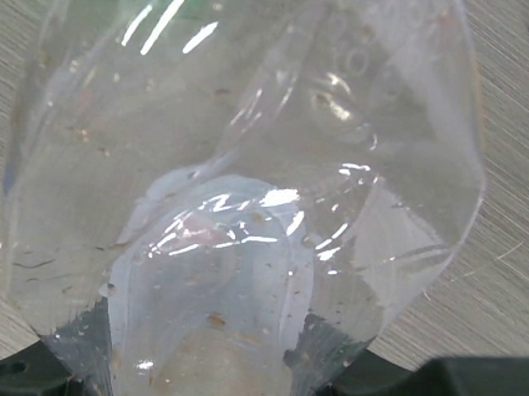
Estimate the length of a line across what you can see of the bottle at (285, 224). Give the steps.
Actual span ≈ 29.0 cm
Edge pixels: (4, 224), (471, 224)
Span in the image = 471 - 4 = 467 px
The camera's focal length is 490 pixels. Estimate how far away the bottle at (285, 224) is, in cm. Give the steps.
Depth = focal length · actual span / span in the image = 490 · 29.0 / 467 = 30.4 cm
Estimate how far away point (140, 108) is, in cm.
29.2
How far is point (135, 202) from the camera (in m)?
0.272
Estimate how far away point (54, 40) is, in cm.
29.4
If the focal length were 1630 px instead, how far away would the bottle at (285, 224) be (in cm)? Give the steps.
Depth = focal length · actual span / span in the image = 1630 · 29.0 / 467 = 101.2 cm
